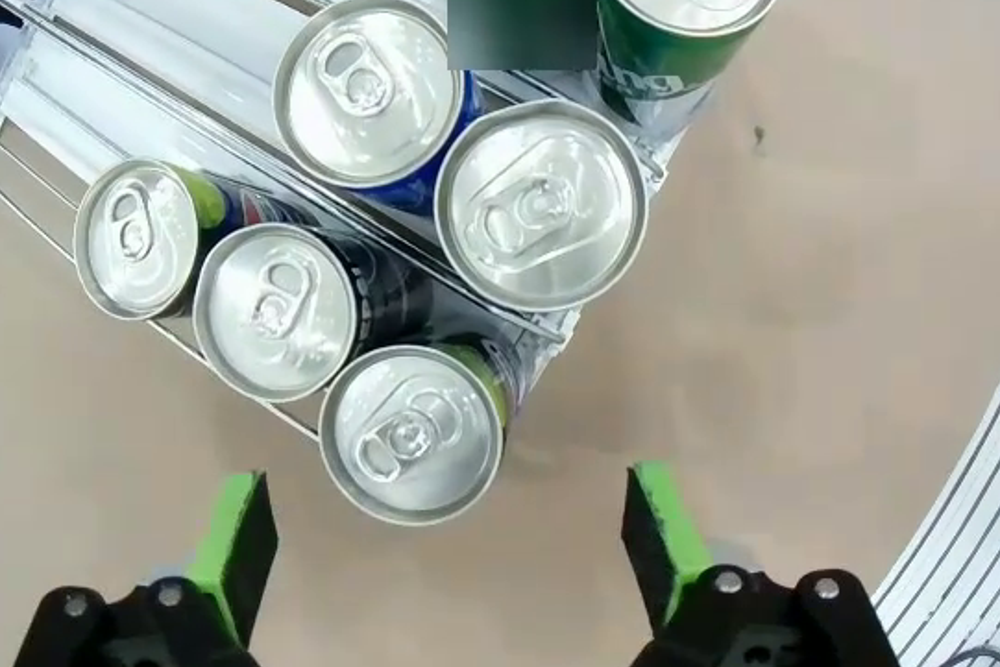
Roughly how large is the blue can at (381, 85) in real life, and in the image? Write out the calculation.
Real size ≈ 5.1 cm
Opposite edges: (333, 184), (419, 8)
Size in the image = √((419 - 333)² + (184 - 8)²) = 196 px
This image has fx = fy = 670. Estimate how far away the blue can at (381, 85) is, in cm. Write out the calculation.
Distance = focal length × real size / size in the image = 670 × 5.1 / 196 = 17.4 cm
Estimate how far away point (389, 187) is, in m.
0.166
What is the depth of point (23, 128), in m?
0.348
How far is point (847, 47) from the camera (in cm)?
27.2
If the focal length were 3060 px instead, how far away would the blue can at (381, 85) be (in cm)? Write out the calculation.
Distance = focal length × real size / size in the image = 3060 × 5.1 / 196 = 79.6 cm
